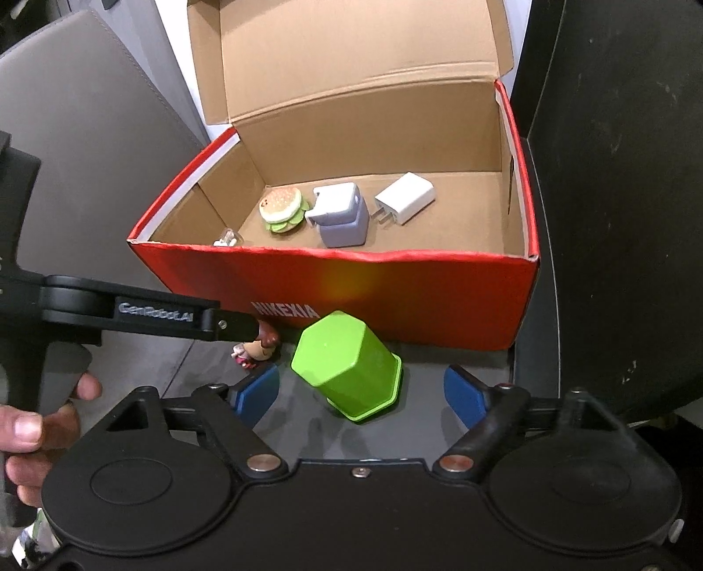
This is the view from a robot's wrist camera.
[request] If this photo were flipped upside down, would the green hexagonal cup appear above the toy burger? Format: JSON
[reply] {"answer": "yes"}
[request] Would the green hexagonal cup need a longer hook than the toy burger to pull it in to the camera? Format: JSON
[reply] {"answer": "no"}
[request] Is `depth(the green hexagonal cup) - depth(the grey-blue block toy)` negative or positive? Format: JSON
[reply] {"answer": "negative"}
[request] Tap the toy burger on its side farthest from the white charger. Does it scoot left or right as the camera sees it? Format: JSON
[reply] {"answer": "right"}
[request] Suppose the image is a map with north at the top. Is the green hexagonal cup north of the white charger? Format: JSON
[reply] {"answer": "no"}
